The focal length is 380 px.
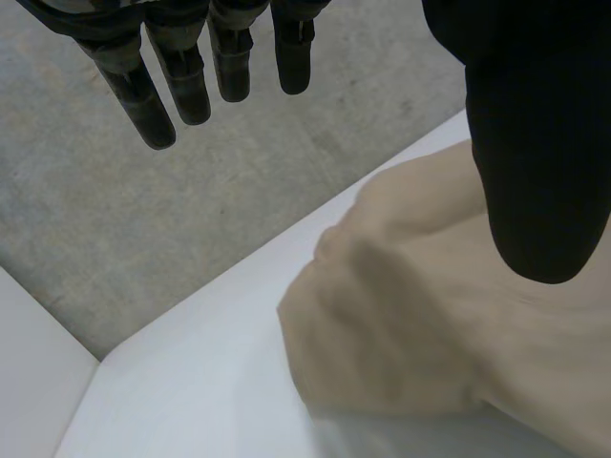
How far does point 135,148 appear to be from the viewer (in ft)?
2.136

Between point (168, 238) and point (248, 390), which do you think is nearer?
point (248, 390)

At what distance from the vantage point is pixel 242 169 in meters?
0.704

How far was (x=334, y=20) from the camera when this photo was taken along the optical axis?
68.0 cm

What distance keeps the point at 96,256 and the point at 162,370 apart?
0.283 metres

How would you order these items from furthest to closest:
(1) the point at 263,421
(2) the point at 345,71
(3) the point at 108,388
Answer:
(2) the point at 345,71, (3) the point at 108,388, (1) the point at 263,421

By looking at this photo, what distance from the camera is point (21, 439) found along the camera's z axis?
1.561 ft

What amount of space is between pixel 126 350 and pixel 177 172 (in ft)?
1.102

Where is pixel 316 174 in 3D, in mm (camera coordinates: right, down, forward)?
(20, -115, 741)

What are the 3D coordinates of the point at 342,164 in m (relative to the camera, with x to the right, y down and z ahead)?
(0.071, -0.135, 0.748)

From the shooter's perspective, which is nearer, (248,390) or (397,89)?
(248,390)

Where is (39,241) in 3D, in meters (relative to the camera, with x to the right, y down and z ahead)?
(-0.467, 0.017, 0.650)

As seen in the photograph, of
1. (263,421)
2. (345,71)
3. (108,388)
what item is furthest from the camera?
(345,71)

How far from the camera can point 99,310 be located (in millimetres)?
704

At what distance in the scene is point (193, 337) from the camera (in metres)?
0.558

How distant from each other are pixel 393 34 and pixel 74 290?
767mm

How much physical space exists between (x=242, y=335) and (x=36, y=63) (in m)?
0.539

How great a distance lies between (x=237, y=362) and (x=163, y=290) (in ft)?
1.165

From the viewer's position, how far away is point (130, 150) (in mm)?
650

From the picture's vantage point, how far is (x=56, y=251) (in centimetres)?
66.1

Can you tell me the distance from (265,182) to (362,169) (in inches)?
7.79

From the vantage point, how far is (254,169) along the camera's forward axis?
710mm

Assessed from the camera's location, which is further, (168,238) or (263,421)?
(168,238)
